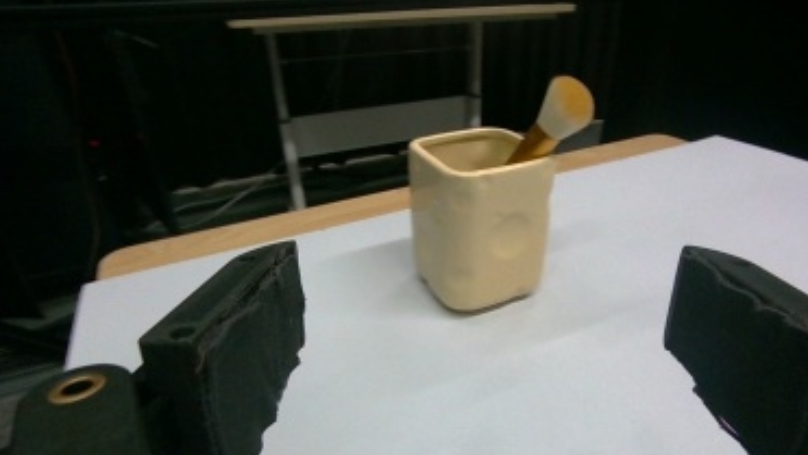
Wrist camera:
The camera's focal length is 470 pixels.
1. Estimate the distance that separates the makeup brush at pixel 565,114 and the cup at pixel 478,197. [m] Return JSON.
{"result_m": 0.072}
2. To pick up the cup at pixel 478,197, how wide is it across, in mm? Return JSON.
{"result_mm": 96}
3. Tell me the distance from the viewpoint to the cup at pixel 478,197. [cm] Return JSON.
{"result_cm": 29.1}
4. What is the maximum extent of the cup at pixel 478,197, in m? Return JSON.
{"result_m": 0.136}
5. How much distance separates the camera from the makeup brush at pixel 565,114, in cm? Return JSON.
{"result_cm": 28.6}
